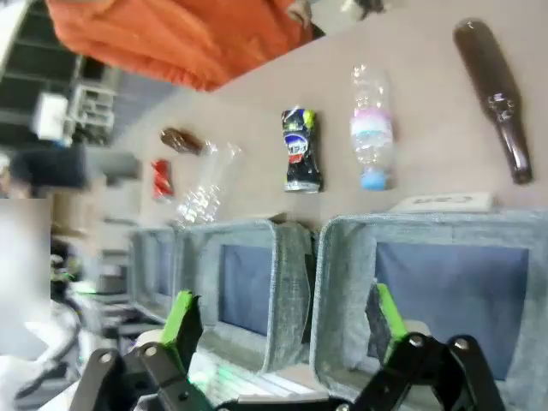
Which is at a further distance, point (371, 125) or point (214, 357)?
point (214, 357)

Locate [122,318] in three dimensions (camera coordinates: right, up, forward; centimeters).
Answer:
(-117.9, -83.2, 212.1)

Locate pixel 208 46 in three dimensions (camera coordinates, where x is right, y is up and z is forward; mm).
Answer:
(-178, 443, 745)

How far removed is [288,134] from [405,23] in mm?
254

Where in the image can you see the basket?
(445, 223)

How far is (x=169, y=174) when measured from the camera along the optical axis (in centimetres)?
85.1

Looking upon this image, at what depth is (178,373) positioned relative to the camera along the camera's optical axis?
0.316 feet

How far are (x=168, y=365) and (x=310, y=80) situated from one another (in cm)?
50.4

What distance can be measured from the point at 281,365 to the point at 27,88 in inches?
217.22

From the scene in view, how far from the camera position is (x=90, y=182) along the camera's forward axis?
222.2cm

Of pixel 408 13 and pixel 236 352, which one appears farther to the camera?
pixel 236 352

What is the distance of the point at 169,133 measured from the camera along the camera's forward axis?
0.775 meters

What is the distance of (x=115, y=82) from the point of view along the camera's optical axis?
477.7 centimetres

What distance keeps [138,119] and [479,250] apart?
14.072 feet

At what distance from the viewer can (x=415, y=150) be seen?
0.371 meters

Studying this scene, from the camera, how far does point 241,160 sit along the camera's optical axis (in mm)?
624

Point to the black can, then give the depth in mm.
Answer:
(300, 149), 459 mm

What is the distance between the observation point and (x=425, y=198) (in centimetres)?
34.1

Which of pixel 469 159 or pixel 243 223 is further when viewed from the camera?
pixel 243 223
